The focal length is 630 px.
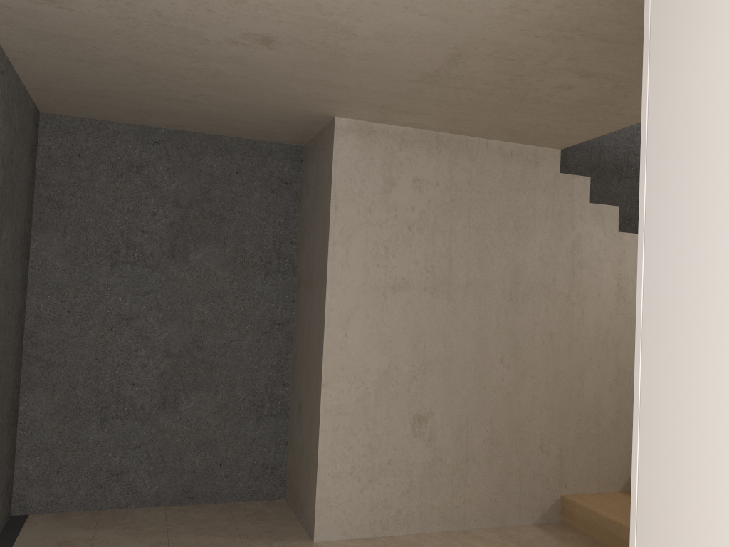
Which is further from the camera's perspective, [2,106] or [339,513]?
[339,513]

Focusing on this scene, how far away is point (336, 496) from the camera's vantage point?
146 inches

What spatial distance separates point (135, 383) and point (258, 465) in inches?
39.5

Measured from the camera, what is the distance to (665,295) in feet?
4.66

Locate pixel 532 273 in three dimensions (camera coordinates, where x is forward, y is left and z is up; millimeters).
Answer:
(4190, -1117, 2)

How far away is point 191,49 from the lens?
2840 mm

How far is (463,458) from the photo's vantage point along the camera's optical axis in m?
3.98

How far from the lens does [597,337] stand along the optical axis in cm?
434

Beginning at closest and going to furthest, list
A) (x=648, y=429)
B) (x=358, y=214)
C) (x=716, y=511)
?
(x=716, y=511)
(x=648, y=429)
(x=358, y=214)

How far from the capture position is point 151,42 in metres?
2.78

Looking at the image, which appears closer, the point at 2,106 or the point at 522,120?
the point at 2,106

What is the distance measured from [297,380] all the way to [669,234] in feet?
10.4

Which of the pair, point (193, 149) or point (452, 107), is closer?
point (452, 107)

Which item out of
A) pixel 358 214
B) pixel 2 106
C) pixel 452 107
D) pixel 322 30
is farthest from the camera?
pixel 358 214

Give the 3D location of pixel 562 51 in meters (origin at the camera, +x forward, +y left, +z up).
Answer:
(2.67, -0.84, 0.94)

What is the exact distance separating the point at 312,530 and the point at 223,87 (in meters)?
2.56

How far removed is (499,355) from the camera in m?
4.09

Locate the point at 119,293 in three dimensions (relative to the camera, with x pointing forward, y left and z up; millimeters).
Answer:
(4096, 1587, -132)

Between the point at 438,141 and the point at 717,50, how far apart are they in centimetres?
270

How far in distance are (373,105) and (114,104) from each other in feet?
5.05

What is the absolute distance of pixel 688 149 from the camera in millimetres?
1384

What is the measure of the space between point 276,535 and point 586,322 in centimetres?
245

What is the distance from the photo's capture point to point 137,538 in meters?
3.59
